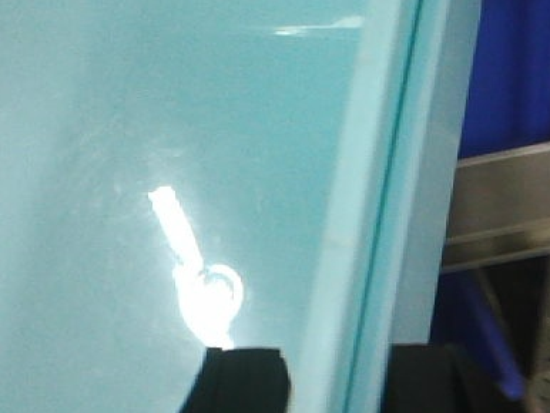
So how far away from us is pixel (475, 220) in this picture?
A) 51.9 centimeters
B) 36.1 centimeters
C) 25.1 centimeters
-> A
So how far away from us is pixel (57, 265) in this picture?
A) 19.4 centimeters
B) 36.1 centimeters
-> A
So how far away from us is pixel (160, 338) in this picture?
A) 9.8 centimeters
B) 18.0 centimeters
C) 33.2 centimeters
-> B
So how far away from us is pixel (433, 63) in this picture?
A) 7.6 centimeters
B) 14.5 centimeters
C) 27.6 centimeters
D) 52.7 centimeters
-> B
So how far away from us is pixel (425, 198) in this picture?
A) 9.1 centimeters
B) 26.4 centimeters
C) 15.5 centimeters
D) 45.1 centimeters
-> C
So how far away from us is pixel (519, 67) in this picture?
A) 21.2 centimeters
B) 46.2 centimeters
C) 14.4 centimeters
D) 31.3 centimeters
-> B
